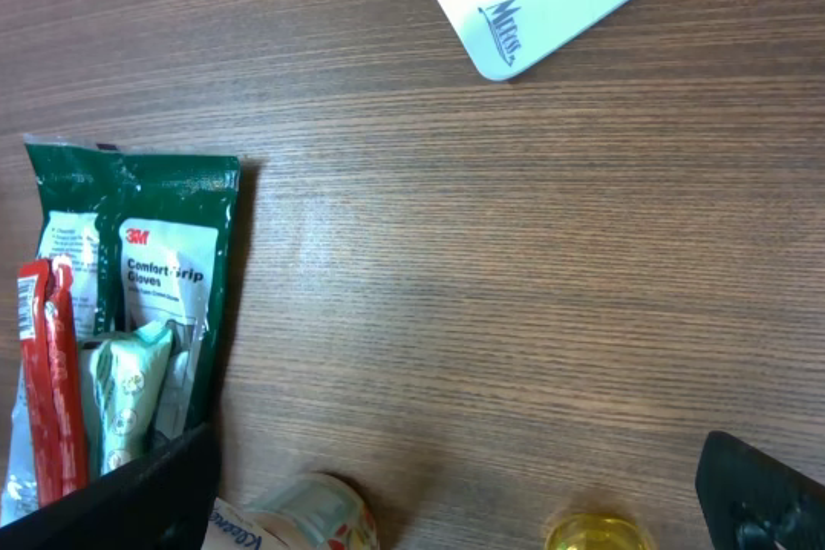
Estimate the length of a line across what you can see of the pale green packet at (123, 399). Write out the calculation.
Actual size ≈ 3.4 cm
Edge pixels: (83, 399), (156, 399)
Size in pixels = 156 - 83 = 73 px
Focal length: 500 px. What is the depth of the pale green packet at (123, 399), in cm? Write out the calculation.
Distance = focal length × actual size / size in pixels = 500 × 3.4 / 73 = 23.3 cm
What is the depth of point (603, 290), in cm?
22.0
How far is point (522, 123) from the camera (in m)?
0.230
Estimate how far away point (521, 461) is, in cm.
22.9
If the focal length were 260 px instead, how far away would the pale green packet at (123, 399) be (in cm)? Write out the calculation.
Distance = focal length × actual size / size in pixels = 260 × 3.4 / 73 = 12.1 cm
